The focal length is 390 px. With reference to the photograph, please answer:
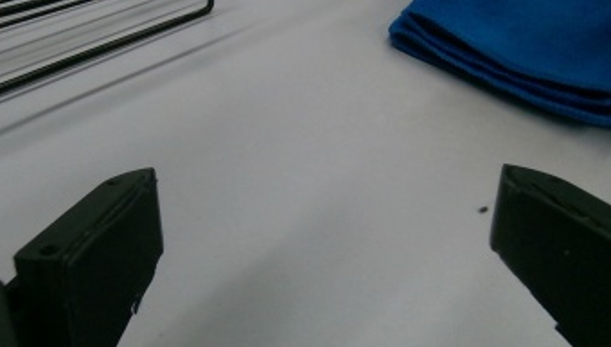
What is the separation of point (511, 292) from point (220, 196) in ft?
0.411

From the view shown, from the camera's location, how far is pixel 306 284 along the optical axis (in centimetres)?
15.1

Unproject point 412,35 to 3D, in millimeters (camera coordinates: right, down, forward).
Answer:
(66, -86, 243)

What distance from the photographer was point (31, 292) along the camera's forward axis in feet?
0.191

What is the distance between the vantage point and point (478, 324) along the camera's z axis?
151 mm

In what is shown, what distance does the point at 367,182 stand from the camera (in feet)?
0.603

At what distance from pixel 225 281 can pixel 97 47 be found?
0.513 feet

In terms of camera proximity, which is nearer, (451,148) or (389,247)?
(389,247)

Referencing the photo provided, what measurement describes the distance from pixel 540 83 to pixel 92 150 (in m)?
0.239

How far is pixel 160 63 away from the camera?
0.696ft

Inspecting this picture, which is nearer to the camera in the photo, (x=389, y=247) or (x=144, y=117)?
(x=389, y=247)

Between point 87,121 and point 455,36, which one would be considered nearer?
point 87,121

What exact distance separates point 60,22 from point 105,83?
0.208ft

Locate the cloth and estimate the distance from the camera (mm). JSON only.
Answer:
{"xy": [552, 35], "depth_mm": 257}

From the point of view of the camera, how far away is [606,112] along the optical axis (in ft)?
0.720

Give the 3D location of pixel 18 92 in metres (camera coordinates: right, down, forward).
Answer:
(-0.144, -0.041, 0.187)

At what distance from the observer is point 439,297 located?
0.510ft

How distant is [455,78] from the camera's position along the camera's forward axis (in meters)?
0.239
